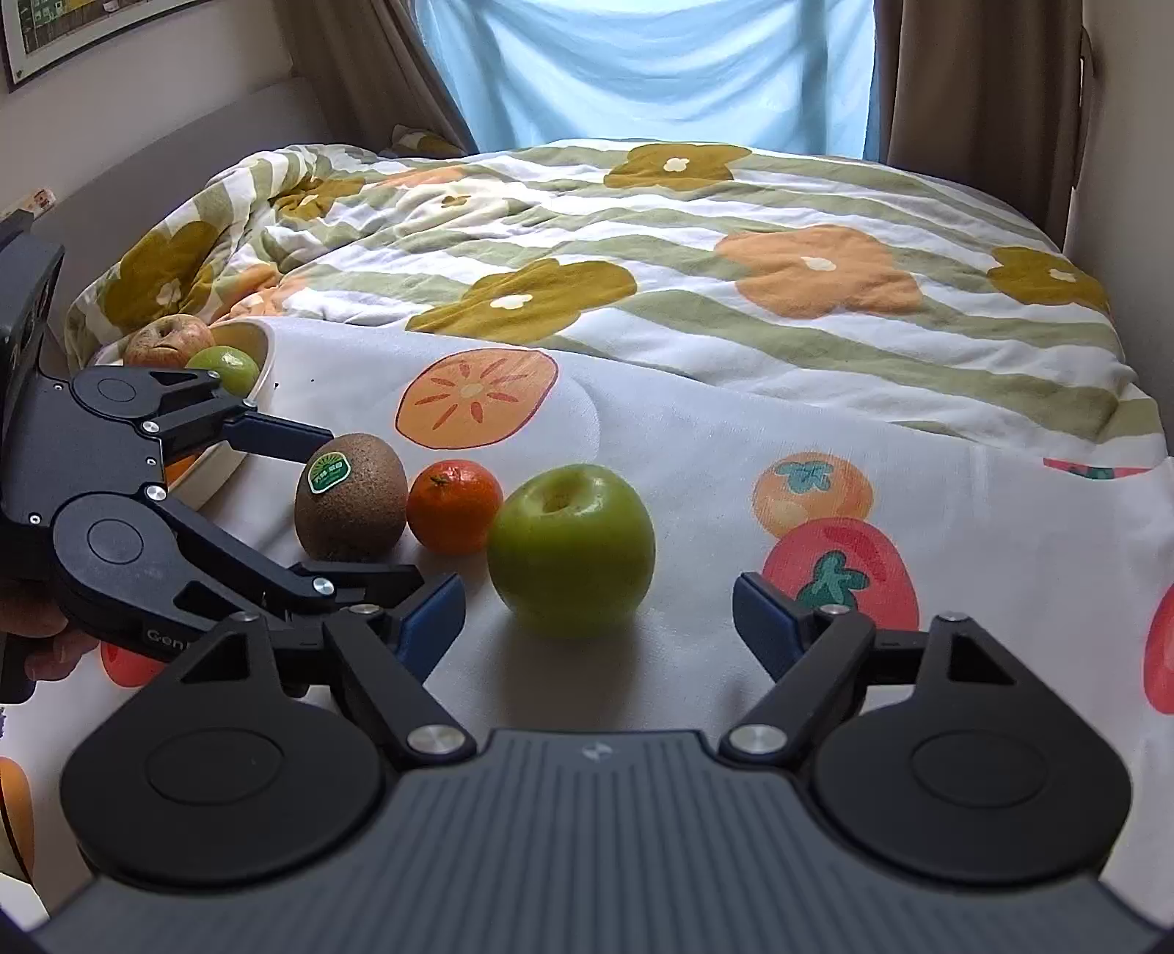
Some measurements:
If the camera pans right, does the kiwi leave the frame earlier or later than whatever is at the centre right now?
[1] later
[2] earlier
2

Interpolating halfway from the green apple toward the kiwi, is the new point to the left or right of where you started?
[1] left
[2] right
1

